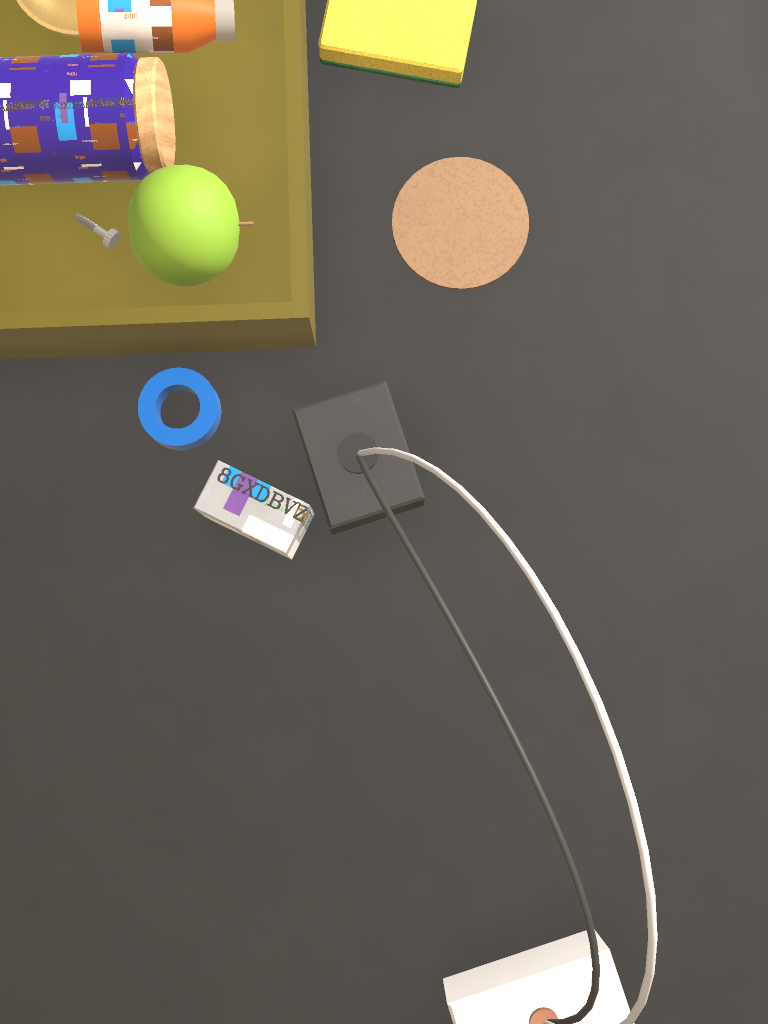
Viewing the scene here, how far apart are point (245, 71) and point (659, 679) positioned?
0.54 meters

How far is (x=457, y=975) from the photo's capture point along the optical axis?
0.78 metres

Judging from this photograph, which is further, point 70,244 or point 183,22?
point 70,244

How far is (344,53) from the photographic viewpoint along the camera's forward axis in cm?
84.1

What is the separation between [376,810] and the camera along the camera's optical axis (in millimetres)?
795

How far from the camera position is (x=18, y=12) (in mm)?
867

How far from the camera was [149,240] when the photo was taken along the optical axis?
77.0 centimetres

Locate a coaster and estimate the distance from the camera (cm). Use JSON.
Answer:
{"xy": [460, 223], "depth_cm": 84.4}

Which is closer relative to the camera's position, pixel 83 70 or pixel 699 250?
pixel 83 70

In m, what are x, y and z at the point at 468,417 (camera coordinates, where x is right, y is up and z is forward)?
(0.061, 0.068, 0.829)

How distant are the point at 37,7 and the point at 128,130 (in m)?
0.17

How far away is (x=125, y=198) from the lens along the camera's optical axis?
848mm

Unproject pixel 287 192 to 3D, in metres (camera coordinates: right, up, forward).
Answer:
(-0.071, 0.237, 0.848)

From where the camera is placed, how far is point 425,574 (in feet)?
2.32

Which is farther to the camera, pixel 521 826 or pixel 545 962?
pixel 521 826

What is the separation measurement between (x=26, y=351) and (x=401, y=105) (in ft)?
1.09

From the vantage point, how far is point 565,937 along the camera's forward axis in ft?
2.56

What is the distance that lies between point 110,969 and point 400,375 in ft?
1.51
